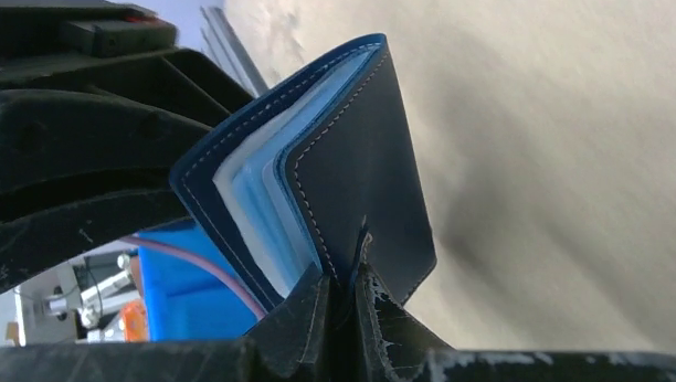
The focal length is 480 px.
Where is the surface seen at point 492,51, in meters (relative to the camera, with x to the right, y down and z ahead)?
(0.057, -0.051, 0.174)

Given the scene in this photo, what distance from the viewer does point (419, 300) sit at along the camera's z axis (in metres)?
0.243

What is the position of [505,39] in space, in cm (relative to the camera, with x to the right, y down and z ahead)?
(5.9, -5.3, 16.7)

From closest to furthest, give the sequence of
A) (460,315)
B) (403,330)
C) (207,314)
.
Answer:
(403,330)
(460,315)
(207,314)

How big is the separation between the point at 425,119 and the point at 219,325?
1.394 feet

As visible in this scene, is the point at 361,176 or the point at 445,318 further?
the point at 445,318

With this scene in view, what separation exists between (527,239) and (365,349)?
0.366 feet

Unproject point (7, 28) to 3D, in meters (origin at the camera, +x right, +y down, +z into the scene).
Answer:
(-0.090, -0.044, 0.132)

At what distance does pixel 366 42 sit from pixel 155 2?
1.731ft

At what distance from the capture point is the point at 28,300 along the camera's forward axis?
3.650ft

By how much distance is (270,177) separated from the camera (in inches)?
4.66

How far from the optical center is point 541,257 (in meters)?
0.164

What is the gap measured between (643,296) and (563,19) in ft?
0.278

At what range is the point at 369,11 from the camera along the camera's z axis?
0.827ft

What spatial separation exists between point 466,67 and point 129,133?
12.5cm

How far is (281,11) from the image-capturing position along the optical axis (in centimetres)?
37.8

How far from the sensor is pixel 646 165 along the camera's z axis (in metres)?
0.126

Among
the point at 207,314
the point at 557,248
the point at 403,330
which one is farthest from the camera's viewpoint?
the point at 207,314

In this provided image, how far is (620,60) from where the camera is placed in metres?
0.129

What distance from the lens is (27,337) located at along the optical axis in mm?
1081

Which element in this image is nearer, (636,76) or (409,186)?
(636,76)

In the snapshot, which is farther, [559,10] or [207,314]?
[207,314]

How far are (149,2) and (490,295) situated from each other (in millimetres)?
560
